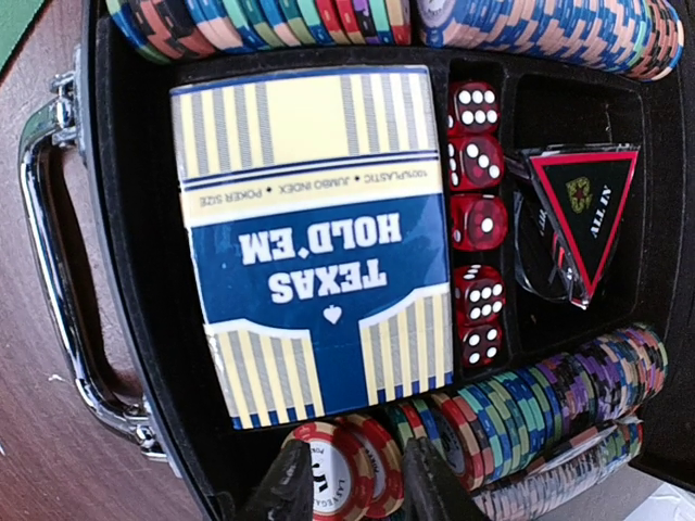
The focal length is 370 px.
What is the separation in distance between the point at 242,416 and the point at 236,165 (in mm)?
65

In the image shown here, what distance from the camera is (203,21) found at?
6.3 cm

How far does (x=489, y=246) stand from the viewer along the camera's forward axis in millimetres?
106

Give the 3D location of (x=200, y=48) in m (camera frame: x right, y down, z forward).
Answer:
(-0.034, -0.047, 0.069)

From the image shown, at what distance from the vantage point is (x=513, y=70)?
9.3 centimetres

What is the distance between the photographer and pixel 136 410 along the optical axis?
8.9 centimetres

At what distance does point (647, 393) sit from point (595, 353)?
0.039 m

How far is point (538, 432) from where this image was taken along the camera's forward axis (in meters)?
0.101

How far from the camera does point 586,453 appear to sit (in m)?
0.122

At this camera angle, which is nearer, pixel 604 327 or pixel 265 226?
pixel 265 226

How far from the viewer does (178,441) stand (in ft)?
0.257

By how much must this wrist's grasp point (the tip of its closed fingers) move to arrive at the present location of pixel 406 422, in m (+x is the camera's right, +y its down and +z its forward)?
(0.015, -0.005, 0.010)

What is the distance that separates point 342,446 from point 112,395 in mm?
82

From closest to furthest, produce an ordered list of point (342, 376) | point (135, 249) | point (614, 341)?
point (135, 249)
point (342, 376)
point (614, 341)

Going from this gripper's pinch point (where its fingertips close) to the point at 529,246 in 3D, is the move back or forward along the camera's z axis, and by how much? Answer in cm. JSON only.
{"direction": "forward", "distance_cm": 2.5}

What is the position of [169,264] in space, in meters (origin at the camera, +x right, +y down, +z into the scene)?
(-0.044, 0.002, 0.082)

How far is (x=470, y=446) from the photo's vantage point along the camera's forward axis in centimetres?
9.7

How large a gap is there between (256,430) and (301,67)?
0.098 m

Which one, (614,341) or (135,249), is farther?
(614,341)

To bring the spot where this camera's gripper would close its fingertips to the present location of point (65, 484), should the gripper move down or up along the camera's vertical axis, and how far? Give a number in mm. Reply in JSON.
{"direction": "down", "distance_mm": 51}

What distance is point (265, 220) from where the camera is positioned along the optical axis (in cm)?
8.4

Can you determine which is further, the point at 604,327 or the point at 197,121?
the point at 604,327

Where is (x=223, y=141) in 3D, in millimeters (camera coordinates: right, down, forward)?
(-30, -27, 78)

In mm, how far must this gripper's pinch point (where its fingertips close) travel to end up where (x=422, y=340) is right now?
37

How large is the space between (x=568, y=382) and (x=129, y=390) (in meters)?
0.156

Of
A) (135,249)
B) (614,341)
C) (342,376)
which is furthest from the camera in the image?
(614,341)

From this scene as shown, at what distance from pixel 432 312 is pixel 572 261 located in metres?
0.056
